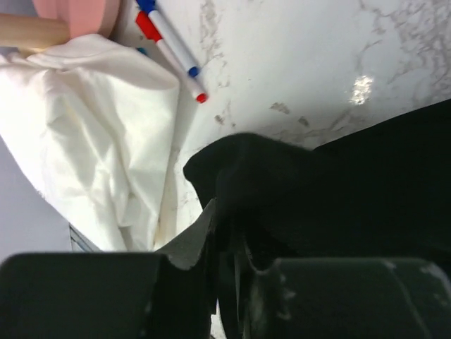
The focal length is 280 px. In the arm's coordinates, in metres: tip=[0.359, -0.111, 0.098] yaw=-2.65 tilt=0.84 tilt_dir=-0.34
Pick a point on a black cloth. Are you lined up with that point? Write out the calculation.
Black cloth: at (367, 194)
Spot straight below the gripper: (293, 168)
Offset right in the image ~ 0.057 m
Offset up in the image ~ -0.003 m
Image right, in the arm's axes = (cos(yaw), sin(yaw)) = (cos(-2.65), sin(-2.65)) = (-0.882, -0.472)
Image up, in the arm's axes = (-sin(yaw), cos(yaw)) = (0.472, -0.882)
Move = offset right * image right + offset up * image up = 0.057 * (-0.882, -0.472) + (-0.003) * (0.472, -0.882) = (-0.052, -0.024) m
Target = tip + move = (0.359, -0.111) + (-0.052, -0.024) = (0.307, -0.135) m
Distance to move = sqrt((-0.052)**2 + (-0.024)**2) = 0.057 m
Lined up (within 0.02 m)? 0.057 >= 0.02, so no
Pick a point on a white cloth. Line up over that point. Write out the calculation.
White cloth: at (88, 106)
Spot straight below the gripper: (293, 168)
Offset right in the image ~ -0.160 m
Offset up in the image ~ 0.046 m
Image right, in the arm's axes = (cos(yaw), sin(yaw)) = (cos(-2.65), sin(-2.65)) = (-0.882, -0.472)
Image up, in the arm's axes = (-sin(yaw), cos(yaw)) = (0.472, -0.882)
Move = offset right * image right + offset up * image up = -0.160 * (-0.882, -0.472) + 0.046 * (0.472, -0.882) = (0.163, 0.035) m
Target = tip + move = (0.359, -0.111) + (0.163, 0.035) = (0.522, -0.076) m
Distance to move = sqrt(0.163**2 + 0.035**2) = 0.167 m
Lined up before moving (within 0.02 m)? 0.167 >= 0.02, so no
